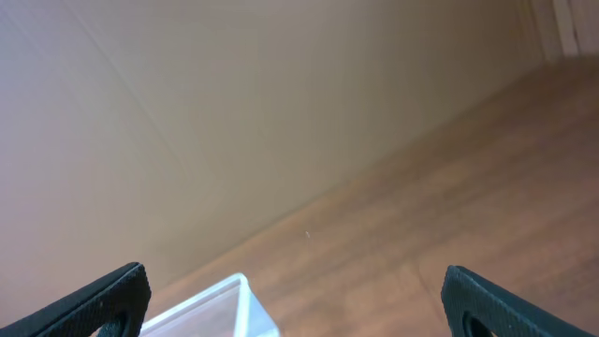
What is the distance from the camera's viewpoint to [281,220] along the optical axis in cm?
67.1

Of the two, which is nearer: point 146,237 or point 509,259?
point 509,259

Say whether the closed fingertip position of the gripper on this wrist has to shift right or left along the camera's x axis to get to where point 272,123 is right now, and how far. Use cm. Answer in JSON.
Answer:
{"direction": "left", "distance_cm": 4.7}

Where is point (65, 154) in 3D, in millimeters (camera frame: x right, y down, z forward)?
(-449, -24, 583)

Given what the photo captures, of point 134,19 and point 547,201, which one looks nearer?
point 547,201

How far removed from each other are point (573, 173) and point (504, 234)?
0.119 meters

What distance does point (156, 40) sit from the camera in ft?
1.719

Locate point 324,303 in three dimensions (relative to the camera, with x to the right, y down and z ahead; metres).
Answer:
(0.037, 0.181, 0.402)

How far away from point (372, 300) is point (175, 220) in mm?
461

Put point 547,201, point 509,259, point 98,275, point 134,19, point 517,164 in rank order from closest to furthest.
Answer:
point 509,259 < point 547,201 < point 517,164 < point 134,19 < point 98,275

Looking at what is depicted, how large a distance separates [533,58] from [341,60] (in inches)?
15.45

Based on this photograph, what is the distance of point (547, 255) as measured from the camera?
297 mm

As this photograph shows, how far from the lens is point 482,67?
0.597 meters

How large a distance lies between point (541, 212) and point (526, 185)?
0.177ft

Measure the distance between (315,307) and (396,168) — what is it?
311 mm

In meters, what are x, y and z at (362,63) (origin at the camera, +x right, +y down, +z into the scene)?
(0.124, -0.197, 0.572)

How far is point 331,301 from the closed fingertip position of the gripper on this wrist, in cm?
33.6

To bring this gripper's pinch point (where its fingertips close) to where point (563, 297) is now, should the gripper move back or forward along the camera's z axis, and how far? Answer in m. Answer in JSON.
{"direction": "forward", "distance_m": 0.165}

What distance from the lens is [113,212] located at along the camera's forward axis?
63.8cm

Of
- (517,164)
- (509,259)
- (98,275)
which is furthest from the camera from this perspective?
(98,275)

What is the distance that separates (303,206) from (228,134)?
222 mm

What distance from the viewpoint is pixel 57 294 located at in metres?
0.698

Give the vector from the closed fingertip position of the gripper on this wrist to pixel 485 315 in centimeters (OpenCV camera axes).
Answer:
(4.7, 0.2, -2.0)

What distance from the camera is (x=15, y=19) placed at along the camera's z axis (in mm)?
493

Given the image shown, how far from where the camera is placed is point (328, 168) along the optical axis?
0.640m

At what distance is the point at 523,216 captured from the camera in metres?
0.348

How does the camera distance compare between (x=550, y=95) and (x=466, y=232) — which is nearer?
(x=466, y=232)
